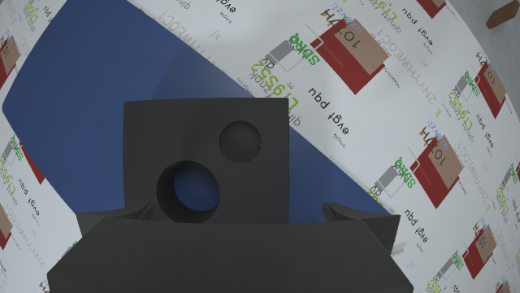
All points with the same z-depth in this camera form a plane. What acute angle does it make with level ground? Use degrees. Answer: ~2°
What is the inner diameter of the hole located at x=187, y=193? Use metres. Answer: ~0.05 m
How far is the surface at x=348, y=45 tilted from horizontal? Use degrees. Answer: ~0°
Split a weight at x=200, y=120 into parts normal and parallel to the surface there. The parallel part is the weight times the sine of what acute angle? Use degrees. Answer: ~0°
